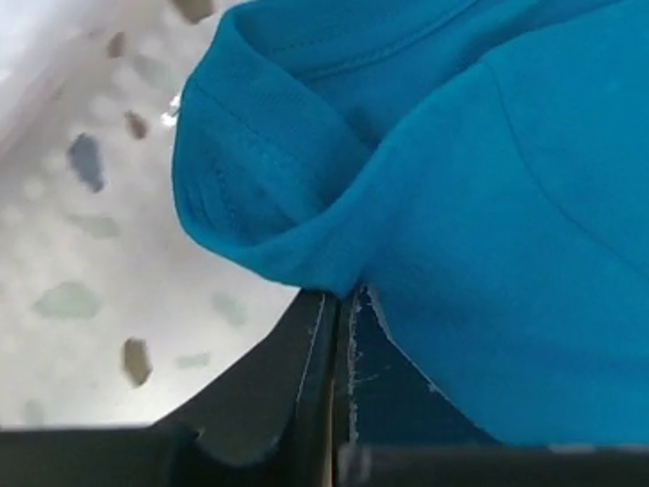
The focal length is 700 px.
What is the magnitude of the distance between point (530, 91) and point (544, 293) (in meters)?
0.052

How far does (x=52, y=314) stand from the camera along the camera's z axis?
20.6 centimetres

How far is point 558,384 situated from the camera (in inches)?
7.17

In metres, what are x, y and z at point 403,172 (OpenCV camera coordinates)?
(0.020, -0.018, 0.169)

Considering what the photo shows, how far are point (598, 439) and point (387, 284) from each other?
0.229 feet

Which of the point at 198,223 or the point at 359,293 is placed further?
the point at 198,223

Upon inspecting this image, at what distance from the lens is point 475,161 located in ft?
0.568

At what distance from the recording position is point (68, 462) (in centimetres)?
3.5

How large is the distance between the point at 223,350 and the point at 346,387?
113 mm

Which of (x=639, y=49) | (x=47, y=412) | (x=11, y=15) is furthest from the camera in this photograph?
(x=47, y=412)

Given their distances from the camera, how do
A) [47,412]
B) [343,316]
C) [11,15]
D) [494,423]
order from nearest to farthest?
[11,15] → [343,316] → [494,423] → [47,412]

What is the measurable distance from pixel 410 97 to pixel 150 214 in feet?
0.257

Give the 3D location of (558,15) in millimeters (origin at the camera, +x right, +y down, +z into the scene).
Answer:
(59, -57, 165)

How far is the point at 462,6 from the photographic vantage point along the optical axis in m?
0.165

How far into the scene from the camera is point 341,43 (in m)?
0.171

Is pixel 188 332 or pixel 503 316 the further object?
pixel 188 332

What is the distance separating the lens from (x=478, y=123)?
6.74 inches

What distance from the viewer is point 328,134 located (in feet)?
0.556

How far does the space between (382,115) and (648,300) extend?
0.275ft

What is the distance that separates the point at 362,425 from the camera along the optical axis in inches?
3.06

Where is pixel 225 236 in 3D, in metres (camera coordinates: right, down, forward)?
(-0.023, -0.002, 0.169)

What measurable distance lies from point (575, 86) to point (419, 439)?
0.122 m

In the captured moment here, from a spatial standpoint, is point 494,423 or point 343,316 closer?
point 343,316
